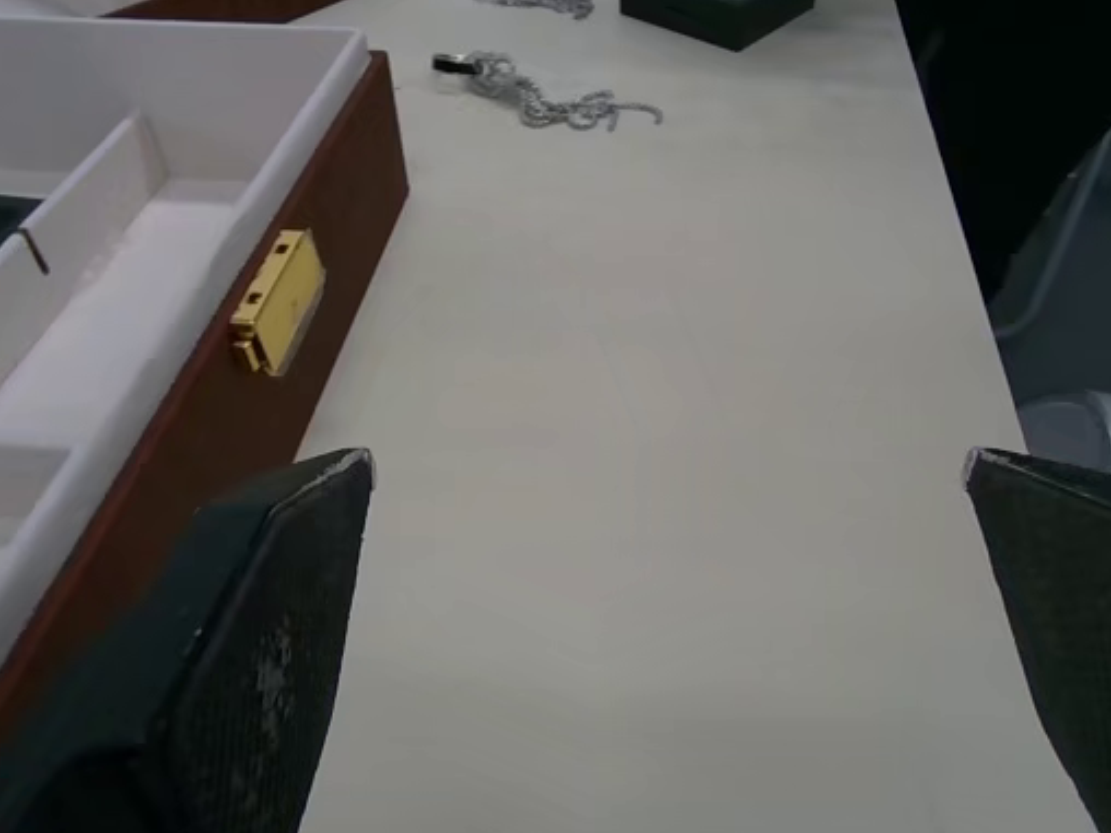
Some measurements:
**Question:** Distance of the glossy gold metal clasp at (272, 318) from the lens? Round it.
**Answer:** 19 cm

